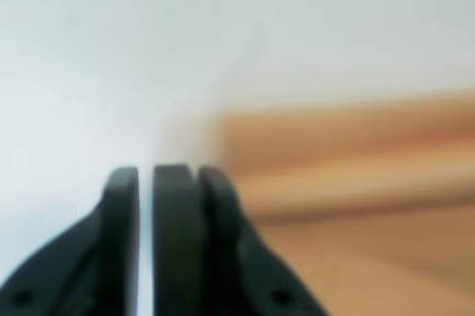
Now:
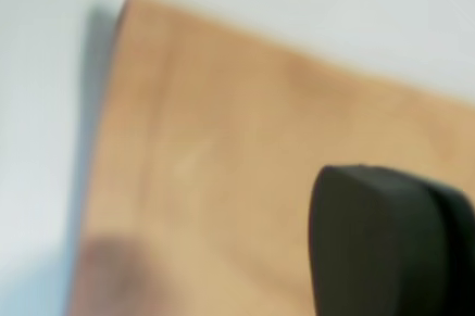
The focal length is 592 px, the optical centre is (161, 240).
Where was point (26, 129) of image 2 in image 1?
[300, 4]
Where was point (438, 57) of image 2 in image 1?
out of view
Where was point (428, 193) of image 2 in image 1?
on the gripper
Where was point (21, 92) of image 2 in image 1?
out of view
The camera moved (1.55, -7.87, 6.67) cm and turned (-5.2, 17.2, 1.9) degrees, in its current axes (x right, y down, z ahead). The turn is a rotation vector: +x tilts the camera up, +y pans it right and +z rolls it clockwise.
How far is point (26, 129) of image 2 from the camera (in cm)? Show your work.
Same point in image 1: (300, 4)
Lens distortion: small
Without the rotation = (300, 4) rotated by (5.2, -17.2, -1.9) degrees = (113, -56)
Parallax in y = -56 - 129 = -185 px
Pixels from centre = -56 - 240 = -296 px
Depth = (focal length × move down - pixels from centre × move ahead) / parallax = (592 × (-7.87) - (-296) × 6.67) / (-185) = (-4659.04 - (-1974.32)) / (-185) = -2684.72 / (-185) = 14.5 cm
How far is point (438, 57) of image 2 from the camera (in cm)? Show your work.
Same point in image 1: out of view, so can't triangulate
Depth by eye ≈ 19.2 cm
